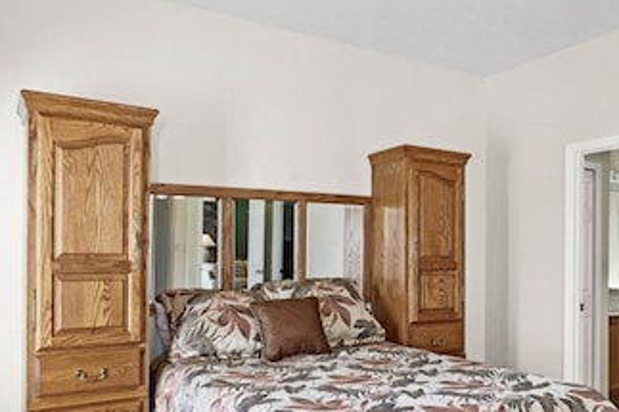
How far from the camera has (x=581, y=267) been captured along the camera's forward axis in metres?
4.26

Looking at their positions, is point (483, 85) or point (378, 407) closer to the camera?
point (378, 407)

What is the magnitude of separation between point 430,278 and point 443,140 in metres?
1.28

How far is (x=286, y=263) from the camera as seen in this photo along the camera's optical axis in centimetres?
385

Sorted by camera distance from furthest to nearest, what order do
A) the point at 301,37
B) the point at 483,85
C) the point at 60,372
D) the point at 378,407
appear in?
the point at 483,85 > the point at 301,37 > the point at 60,372 > the point at 378,407

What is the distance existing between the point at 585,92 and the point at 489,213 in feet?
3.89

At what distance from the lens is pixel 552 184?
14.2 feet

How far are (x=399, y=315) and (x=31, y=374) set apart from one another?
7.07ft

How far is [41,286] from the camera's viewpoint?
2.80 m

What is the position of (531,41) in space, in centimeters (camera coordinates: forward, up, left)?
(416, 112, -153)

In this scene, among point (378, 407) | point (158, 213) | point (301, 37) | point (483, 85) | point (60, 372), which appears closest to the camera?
point (378, 407)

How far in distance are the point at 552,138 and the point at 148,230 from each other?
2927mm

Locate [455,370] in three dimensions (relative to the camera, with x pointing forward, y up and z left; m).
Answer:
(2.72, -0.77, -0.68)

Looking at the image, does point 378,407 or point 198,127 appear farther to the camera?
point 198,127

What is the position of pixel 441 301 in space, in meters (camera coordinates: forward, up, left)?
(3.97, -0.65, -0.89)

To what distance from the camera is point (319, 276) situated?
396 centimetres

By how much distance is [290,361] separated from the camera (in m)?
3.01

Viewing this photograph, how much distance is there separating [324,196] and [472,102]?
5.38ft

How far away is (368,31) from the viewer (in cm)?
410

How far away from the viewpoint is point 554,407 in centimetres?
213

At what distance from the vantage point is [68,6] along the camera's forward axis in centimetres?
345

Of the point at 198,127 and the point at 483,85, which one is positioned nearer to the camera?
the point at 198,127

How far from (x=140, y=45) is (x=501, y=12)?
2.15 m
